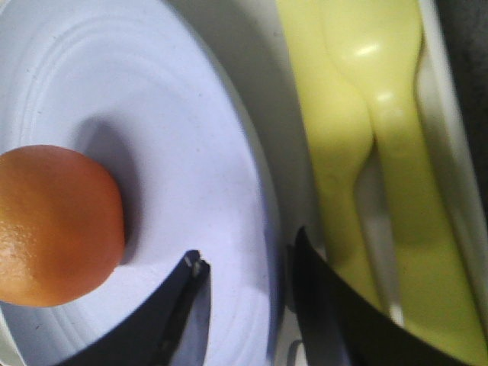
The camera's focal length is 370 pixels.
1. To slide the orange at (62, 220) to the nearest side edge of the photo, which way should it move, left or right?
left
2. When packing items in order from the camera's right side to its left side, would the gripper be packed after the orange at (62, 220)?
no
